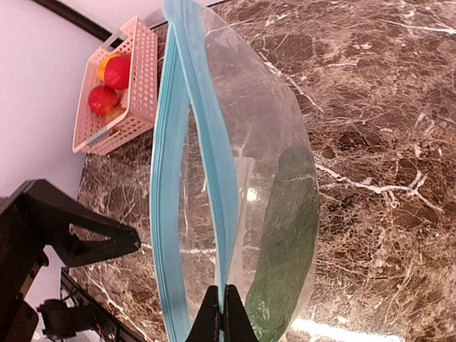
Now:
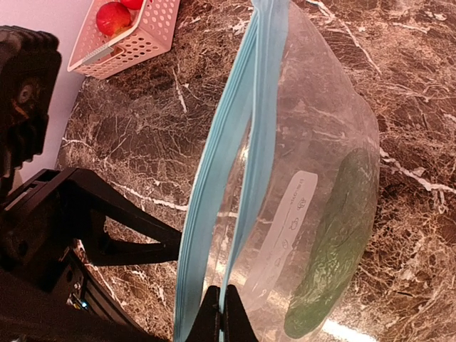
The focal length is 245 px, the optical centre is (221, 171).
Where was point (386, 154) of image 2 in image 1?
[338, 175]
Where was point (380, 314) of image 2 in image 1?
[366, 299]
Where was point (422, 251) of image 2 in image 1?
[385, 241]
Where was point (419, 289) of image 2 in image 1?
[392, 272]
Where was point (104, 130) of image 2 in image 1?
[114, 198]
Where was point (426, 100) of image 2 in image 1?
[363, 123]
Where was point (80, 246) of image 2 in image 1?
[108, 302]
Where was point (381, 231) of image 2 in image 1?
[347, 235]
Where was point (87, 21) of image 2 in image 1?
[81, 104]
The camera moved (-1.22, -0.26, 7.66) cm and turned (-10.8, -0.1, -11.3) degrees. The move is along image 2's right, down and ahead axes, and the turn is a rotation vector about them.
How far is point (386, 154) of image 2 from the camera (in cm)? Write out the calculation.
Same point in image 1: (338, 175)
Lens distortion: too large to triangulate
Depth by eye: about 19.3 cm
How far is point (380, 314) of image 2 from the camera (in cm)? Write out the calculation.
Same point in image 1: (366, 299)
Lens distortion: too large to triangulate
Depth by eye: about 17.0 cm
